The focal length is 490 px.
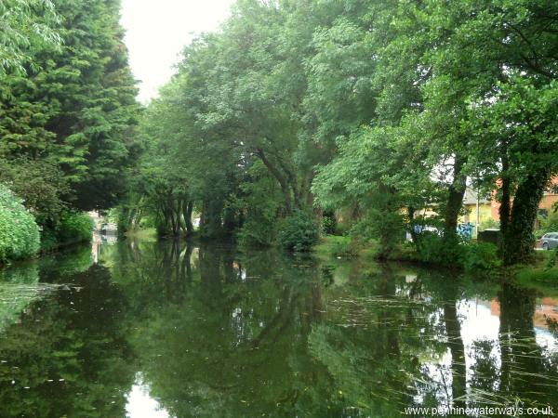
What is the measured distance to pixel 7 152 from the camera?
21.7 meters

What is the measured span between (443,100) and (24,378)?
9630 mm

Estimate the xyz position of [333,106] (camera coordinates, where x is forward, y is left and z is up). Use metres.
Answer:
(20.30, -2.24, 4.23)

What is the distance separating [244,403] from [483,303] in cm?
788

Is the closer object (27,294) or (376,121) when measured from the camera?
(27,294)

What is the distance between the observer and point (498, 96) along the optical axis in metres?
10.2

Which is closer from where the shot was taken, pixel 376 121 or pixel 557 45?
pixel 557 45

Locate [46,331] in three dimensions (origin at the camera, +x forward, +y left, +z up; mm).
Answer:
(7273, 3423, -1804)

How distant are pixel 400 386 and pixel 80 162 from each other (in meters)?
23.2

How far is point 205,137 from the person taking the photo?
31578 mm

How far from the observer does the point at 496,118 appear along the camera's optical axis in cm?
941

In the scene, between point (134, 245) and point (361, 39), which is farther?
point (134, 245)

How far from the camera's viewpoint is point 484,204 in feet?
169

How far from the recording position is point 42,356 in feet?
19.6

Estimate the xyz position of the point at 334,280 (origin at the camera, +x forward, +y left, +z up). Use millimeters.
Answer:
(15008, -1685, -2194)

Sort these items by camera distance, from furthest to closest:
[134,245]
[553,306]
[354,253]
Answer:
1. [134,245]
2. [354,253]
3. [553,306]

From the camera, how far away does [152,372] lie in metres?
5.50

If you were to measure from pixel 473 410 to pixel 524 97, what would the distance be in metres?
7.12

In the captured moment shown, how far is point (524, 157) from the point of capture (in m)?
11.4

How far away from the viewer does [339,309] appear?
9641 mm

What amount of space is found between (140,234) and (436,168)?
205ft

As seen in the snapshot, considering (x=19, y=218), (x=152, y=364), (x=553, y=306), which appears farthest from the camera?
(x=19, y=218)

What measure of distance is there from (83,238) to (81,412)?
120 ft
